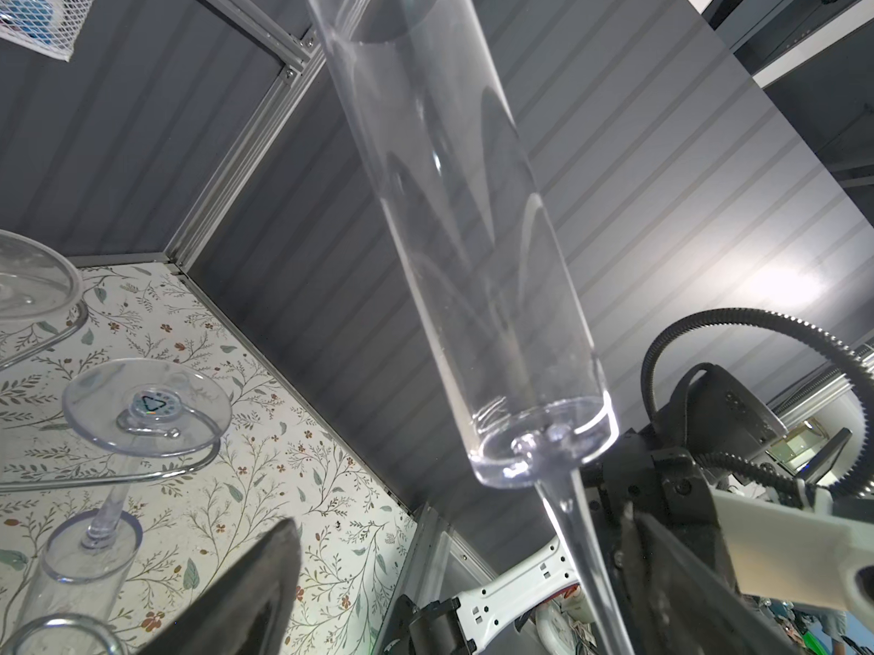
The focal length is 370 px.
Operator: Sideways and up-down adjustment to point the claw at the stem near [559, 487], in cm?
Robot: right by 2.6 / up by 0.9
Operator: Along the approach direction, how far is the stem near [559, 487] past the fingertips, in cm? Leave out the unit.
Robot: 0.8
